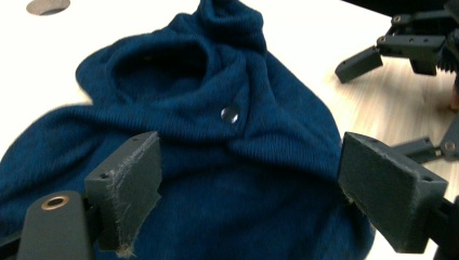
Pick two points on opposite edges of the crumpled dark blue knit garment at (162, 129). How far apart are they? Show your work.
True span ≈ 22.9 cm
Edge pixels: (27, 129), (337, 129)
Span in the image = 337 - 27 = 310 px
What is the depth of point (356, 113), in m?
0.227
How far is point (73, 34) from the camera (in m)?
0.264
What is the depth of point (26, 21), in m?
0.271
